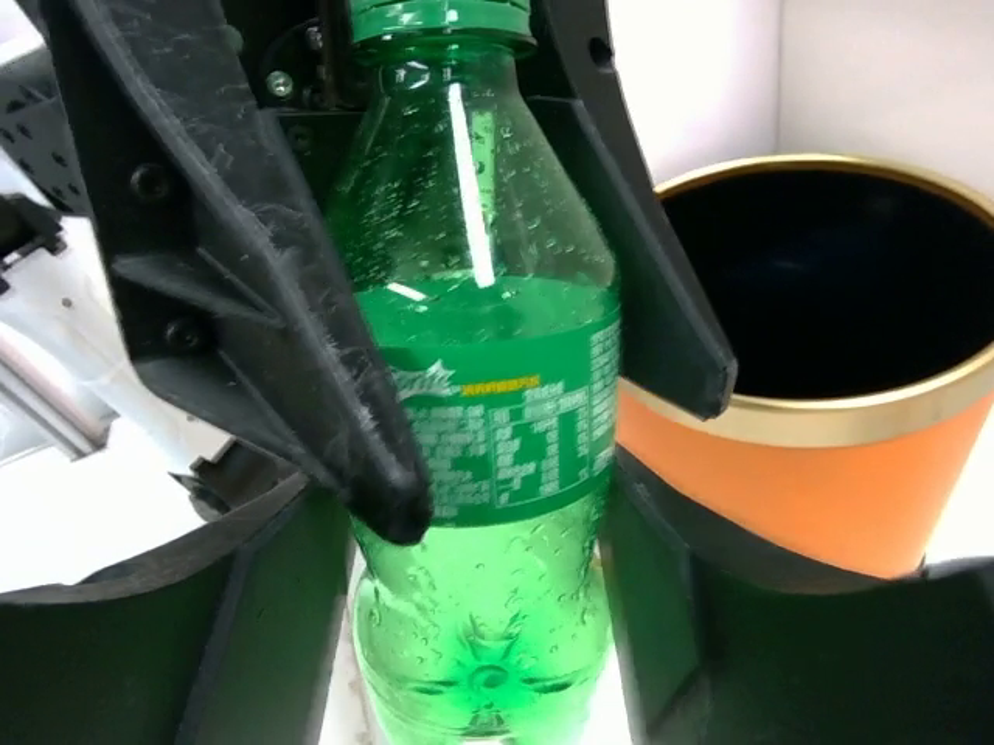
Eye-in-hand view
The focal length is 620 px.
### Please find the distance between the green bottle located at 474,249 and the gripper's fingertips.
65 mm

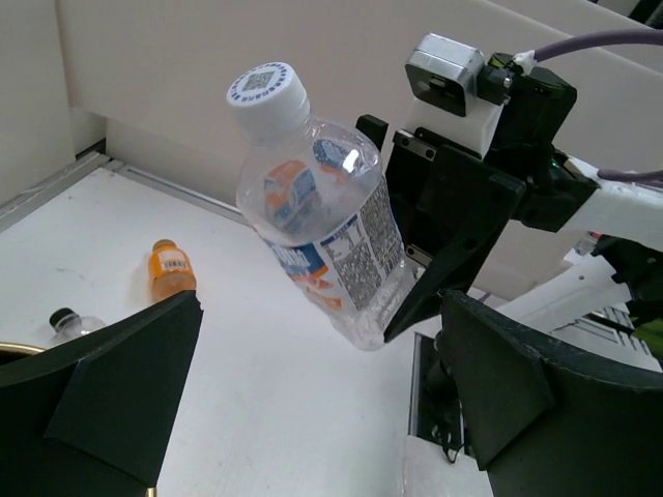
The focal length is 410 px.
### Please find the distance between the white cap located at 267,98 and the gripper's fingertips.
76 mm

